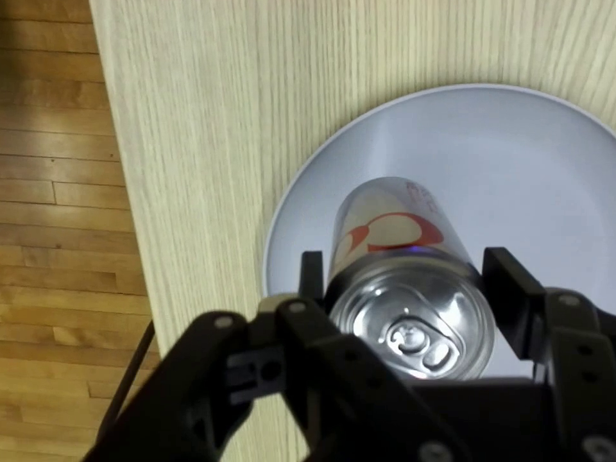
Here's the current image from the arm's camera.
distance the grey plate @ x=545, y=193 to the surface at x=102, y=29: 29 centimeters.
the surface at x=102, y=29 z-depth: 28 centimeters.
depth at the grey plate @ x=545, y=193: 30 centimeters.
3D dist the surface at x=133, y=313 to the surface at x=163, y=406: 130 centimeters.
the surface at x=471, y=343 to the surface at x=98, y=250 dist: 124 centimeters.
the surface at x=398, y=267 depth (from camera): 14 centimeters.
